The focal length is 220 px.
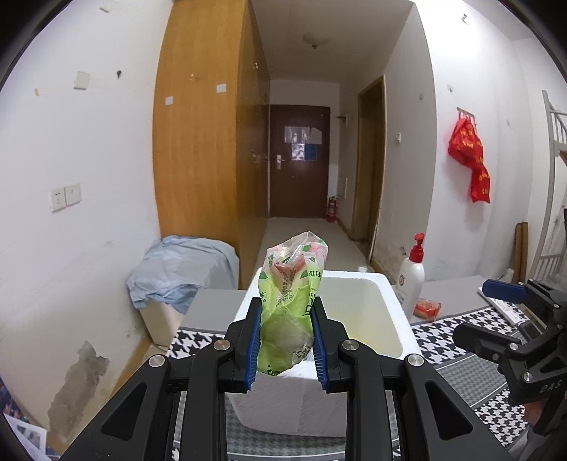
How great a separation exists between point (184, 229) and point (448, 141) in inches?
74.64

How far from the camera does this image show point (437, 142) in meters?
1.03

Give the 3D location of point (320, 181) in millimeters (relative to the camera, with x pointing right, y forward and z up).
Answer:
(610, 3678, 1133)

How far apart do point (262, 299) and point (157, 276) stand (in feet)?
3.68

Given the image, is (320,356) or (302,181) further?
(302,181)

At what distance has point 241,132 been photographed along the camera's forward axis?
4.211 feet

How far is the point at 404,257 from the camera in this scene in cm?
156.2

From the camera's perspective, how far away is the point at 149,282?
0.97 m

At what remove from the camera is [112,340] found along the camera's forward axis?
784 mm

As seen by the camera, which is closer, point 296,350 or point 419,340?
point 296,350

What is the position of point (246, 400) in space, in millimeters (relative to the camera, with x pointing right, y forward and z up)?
(-37, 168, -146)

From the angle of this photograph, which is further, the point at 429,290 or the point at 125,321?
the point at 125,321

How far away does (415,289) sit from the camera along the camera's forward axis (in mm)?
344

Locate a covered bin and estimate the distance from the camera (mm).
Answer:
[184, 268], 1077 mm

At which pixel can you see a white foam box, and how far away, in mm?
(368, 319), 266 mm

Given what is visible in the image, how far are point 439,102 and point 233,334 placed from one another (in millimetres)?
1648

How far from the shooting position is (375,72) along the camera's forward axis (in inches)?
64.91

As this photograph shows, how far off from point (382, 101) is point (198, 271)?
235.3cm

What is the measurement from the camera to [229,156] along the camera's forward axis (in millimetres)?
1196
